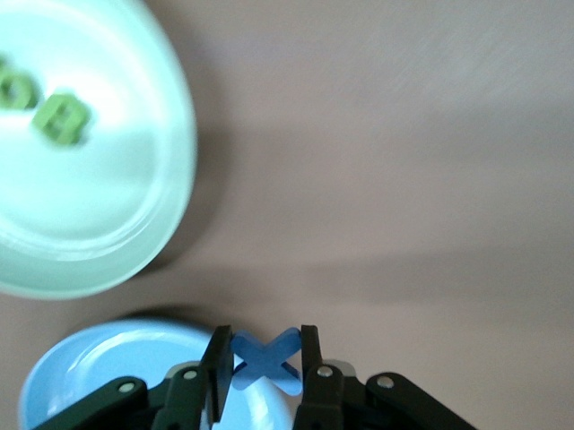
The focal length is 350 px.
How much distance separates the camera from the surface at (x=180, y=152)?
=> 21.3cm, roughly.
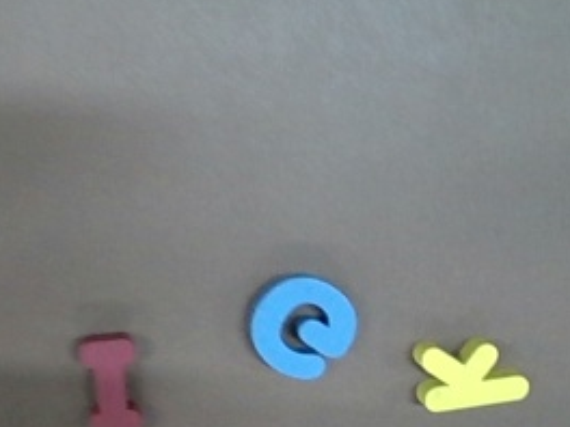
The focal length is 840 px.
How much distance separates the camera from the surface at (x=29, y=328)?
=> 24.6cm, roughly.
